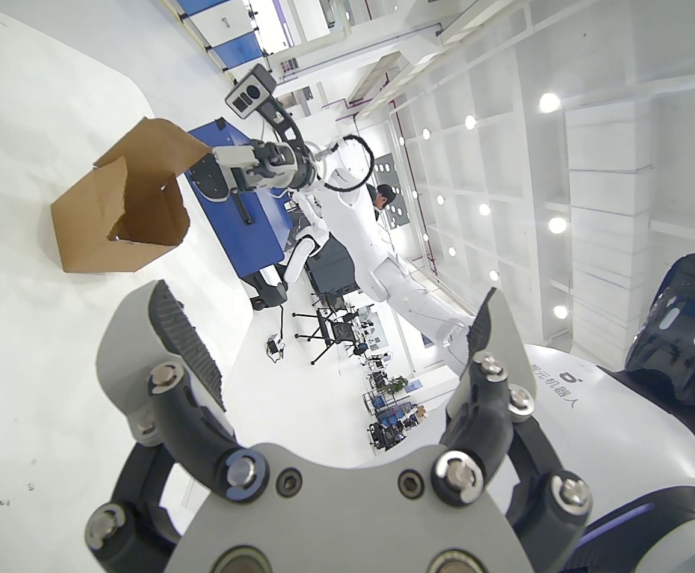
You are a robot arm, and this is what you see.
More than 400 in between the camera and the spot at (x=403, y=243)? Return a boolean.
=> false
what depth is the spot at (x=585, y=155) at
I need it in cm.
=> approx. 324.8 cm
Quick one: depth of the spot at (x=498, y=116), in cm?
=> approx. 399.0 cm
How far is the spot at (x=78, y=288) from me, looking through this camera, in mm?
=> approx. 295 mm
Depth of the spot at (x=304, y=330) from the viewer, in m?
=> approx. 4.428 m
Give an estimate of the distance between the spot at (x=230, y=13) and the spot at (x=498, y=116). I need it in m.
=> approx. 4.253 m
